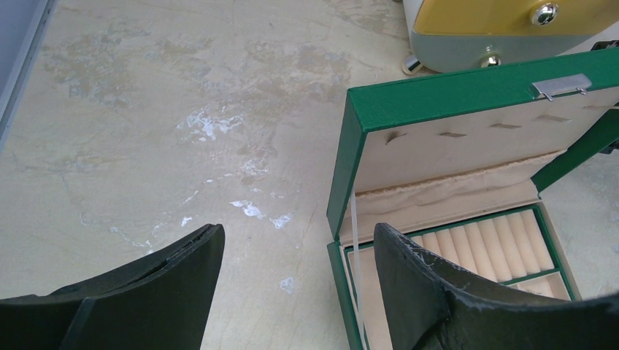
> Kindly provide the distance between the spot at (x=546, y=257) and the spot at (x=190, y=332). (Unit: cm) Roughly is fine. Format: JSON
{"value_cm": 35}
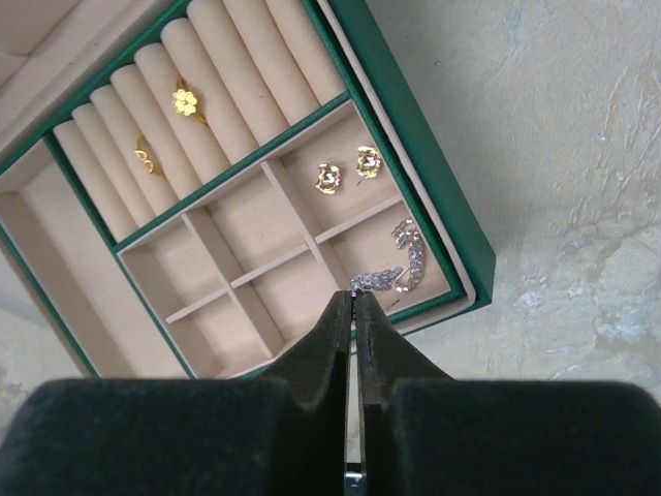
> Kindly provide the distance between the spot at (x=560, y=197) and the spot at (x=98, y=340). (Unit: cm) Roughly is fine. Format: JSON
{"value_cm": 26}
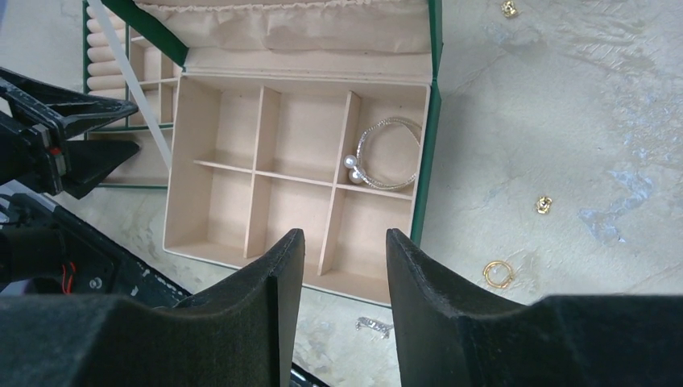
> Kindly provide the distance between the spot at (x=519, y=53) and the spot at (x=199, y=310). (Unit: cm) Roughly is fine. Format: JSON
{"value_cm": 31}
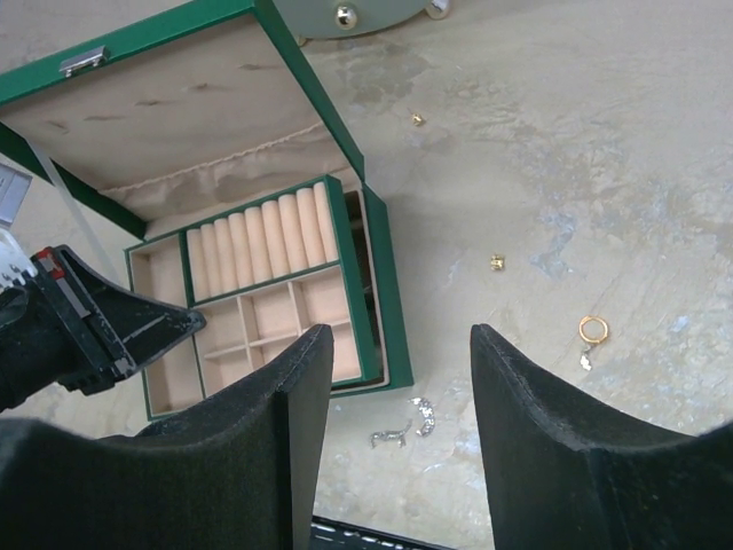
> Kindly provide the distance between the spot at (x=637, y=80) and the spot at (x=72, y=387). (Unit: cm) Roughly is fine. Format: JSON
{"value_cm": 51}
